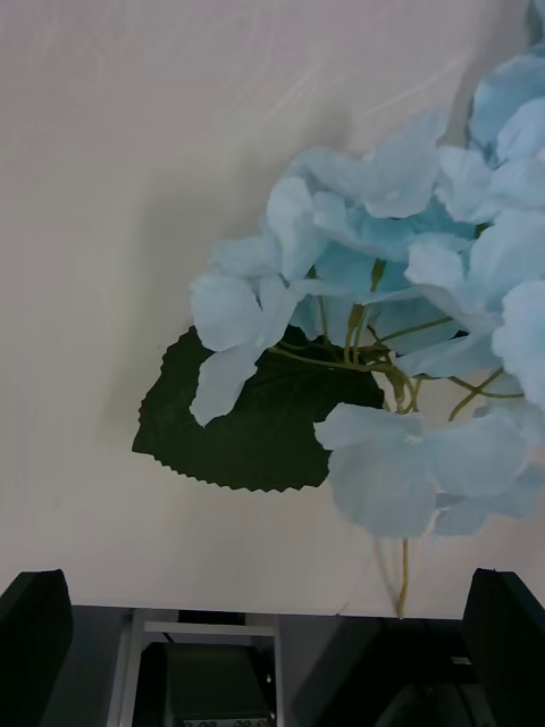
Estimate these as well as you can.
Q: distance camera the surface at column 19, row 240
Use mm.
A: 172
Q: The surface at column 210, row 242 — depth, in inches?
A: 7.3
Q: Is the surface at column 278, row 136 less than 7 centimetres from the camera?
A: no
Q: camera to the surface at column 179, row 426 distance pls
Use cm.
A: 20.4
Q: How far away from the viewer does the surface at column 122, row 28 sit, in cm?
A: 15.1
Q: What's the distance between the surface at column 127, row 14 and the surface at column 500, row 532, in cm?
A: 34.8
